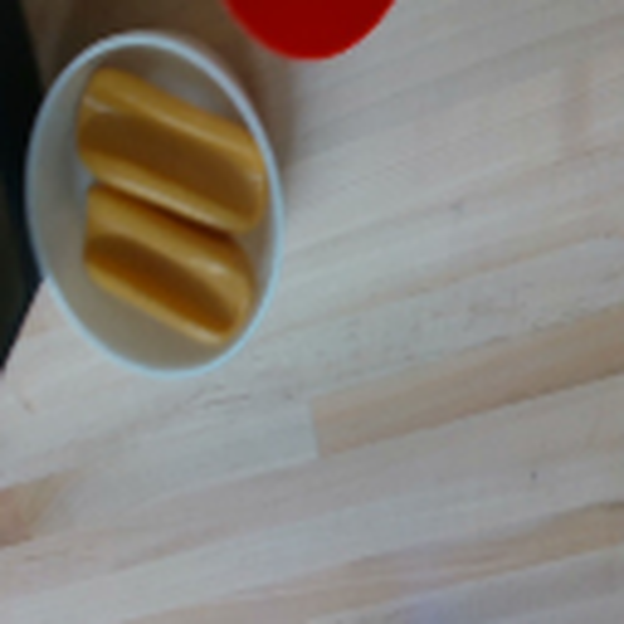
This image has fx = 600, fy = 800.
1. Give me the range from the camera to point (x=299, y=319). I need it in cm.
33.6 centimetres
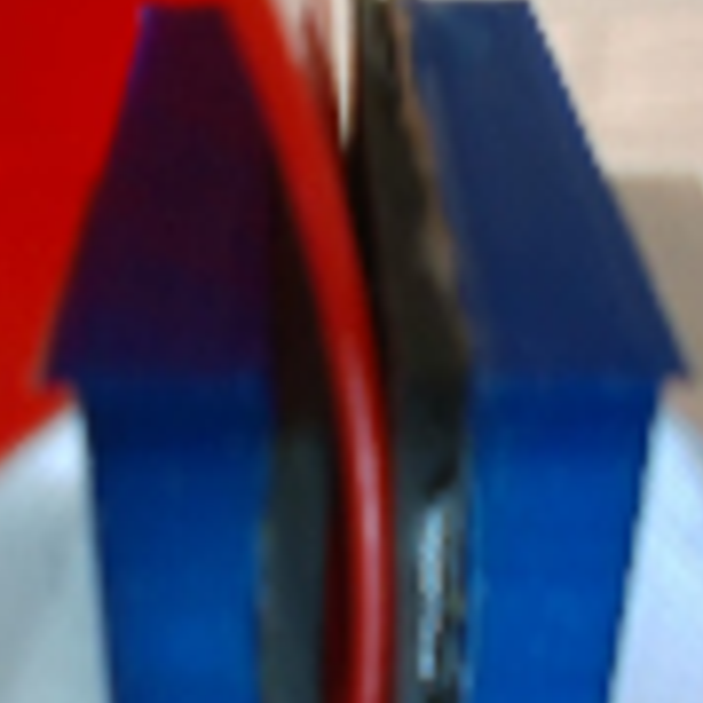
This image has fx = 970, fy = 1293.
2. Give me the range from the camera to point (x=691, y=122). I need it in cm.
38.4 centimetres
